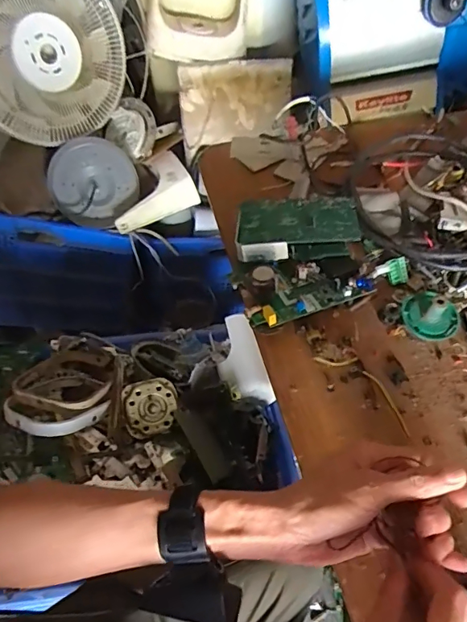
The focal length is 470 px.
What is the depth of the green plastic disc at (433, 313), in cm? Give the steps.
Endpoints: (401, 316), (459, 316)
True size ≈ 6.9 cm
Apparent size = 459 - 401 = 58 px
Distance = focal length × true size / apparent size = 470 × 6.9 / 58 = 55.9 cm
